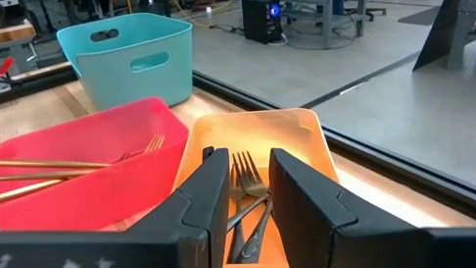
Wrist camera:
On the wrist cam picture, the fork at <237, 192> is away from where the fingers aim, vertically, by twelve centimetres down.
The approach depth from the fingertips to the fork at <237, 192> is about fifteen centimetres.
